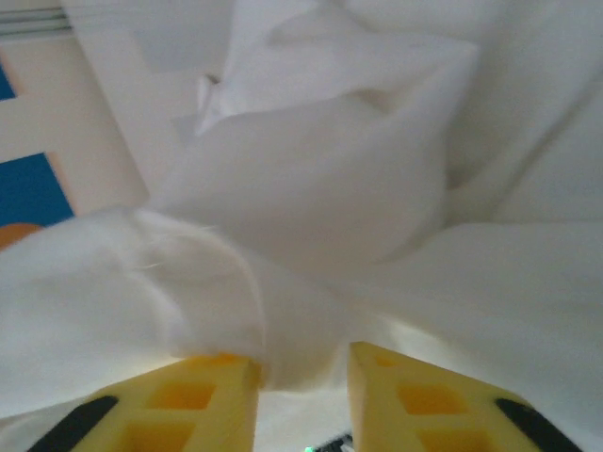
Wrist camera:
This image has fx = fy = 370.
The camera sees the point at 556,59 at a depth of 13.0cm.
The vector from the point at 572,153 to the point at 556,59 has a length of 3.4cm.
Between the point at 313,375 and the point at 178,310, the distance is 3.8cm.
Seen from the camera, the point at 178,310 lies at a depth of 8.5cm.
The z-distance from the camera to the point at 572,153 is 13.6cm.
